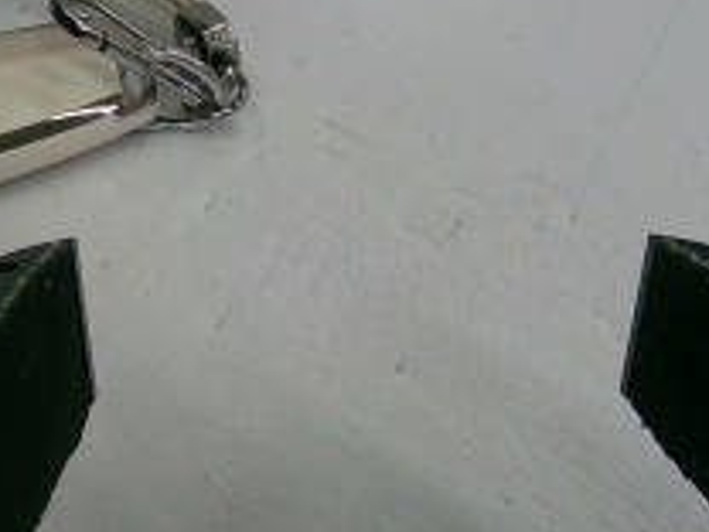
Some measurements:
point (605,472) vs point (376,213) closest - Point (605,472)
line length point (686,356) to point (339,284) - 0.080 m
range to point (345,274) - 0.163 m
